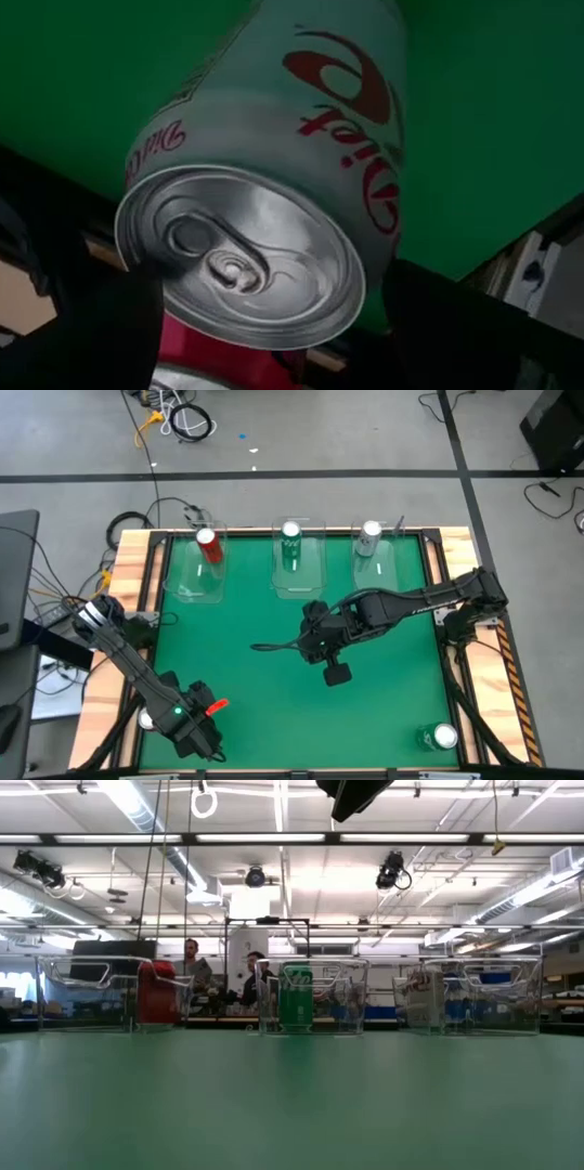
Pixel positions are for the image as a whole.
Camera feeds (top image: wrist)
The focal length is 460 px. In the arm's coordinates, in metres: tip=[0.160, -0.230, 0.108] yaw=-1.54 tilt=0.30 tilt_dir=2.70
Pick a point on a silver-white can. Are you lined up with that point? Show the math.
Silver-white can: pixel (270, 156)
Going straight down, the gripper lands at: (271, 282)
Offset right in the picture ≈ -0.002 m
Offset up in the picture ≈ 0.034 m
Picture right, in the arm's axes = (cos(yaw), sin(yaw)) = (cos(-1.54), sin(-1.54)) = (0.031, -1.000)
Picture up, in the arm's axes = (-sin(yaw), cos(yaw)) = (1.000, 0.031)
Move = offset right × picture right + offset up × picture up = -0.002 × (0.031, -1.000) + 0.034 × (1.000, 0.031) = (0.034, 0.003) m
New position = tip + move = (0.160, -0.230) + (0.034, 0.003) = (0.194, -0.227) m
Length of the move = √(0.034² + 0.003²) = 0.034 m
Lined up (within 0.02 m)? 0.034 ≥ 0.02, so no
